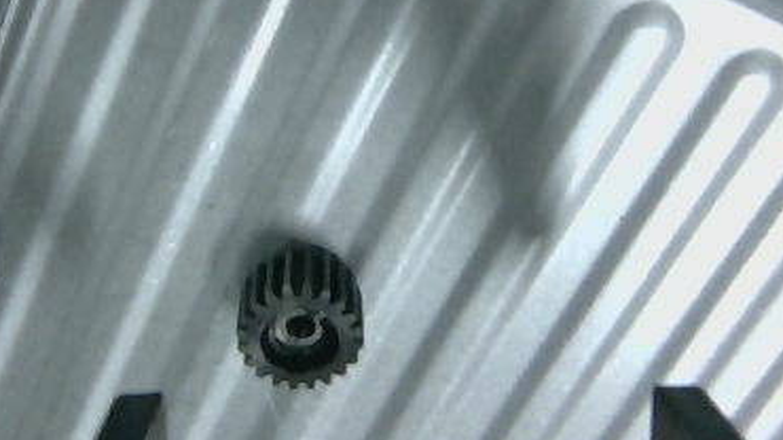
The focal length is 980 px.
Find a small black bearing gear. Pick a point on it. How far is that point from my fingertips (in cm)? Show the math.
Where the fingertips would meet: pixel (404, 428), depth: about 16.0 cm
Small black bearing gear: pixel (301, 326), depth: about 16.6 cm
Ahead = object depth - fingertip depth = 16.6 - 16.0 = 0.6 cm
Right of the fingertips: about -1.7 cm
Down from the fingertips: about -1.5 cm
Straight-line distance = sqrt(ahead^2 + right^2 + down^2) = sqrt(0.6^2 + (-1.7)^2 + (-1.5)^2) = 2.3 cm
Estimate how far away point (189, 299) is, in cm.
17.4
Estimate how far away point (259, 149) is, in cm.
16.3
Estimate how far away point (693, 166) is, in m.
0.17
